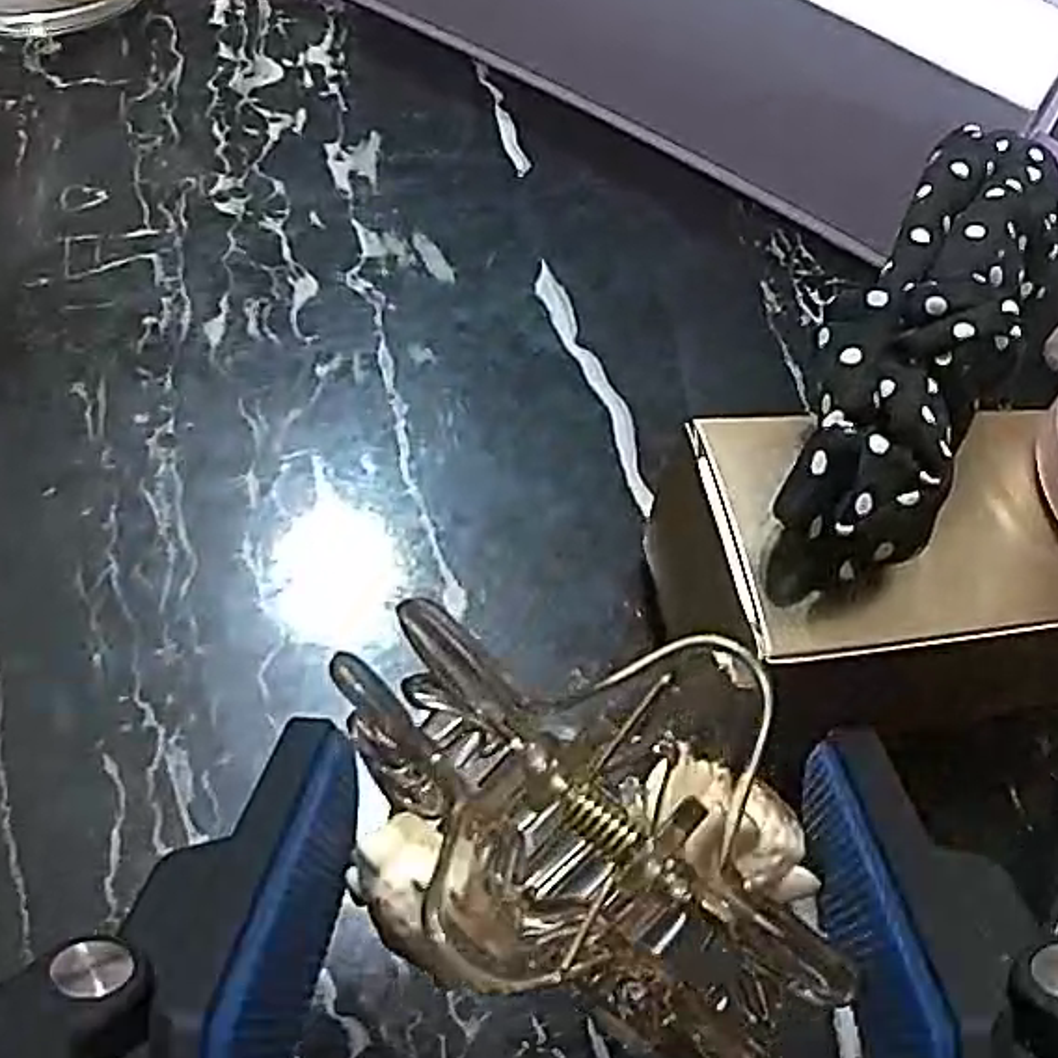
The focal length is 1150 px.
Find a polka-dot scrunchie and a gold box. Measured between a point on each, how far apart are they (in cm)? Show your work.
Polka-dot scrunchie: at (962, 308), depth ~ 16.4 cm
Gold box: at (993, 619), depth ~ 17.0 cm
Offset in the image plane ~ 4.8 cm
Depth offset = 17.0 - 16.4 = 0.6 cm
Total distance = sqrt(offset in the image plane**2 + depth offset**2) = sqrt(4.8**2 + 0.6**2) = 4.8 cm
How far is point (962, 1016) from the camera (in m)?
0.074
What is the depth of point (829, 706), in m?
0.176
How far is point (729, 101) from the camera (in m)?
0.274
